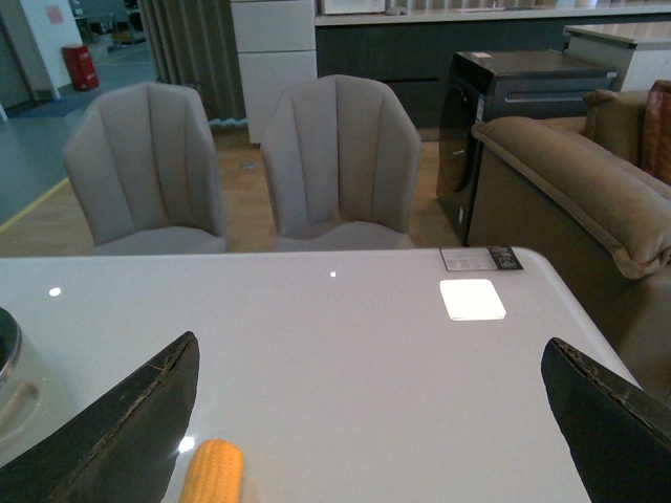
The planar move that aligns the end effector with the pot located at [14, 378] is 303 millimeters to the left and 216 millimeters down.
The planar move that aligns the end effector with the corn located at [214, 468] is 120 millimeters to the left and 289 millimeters down.
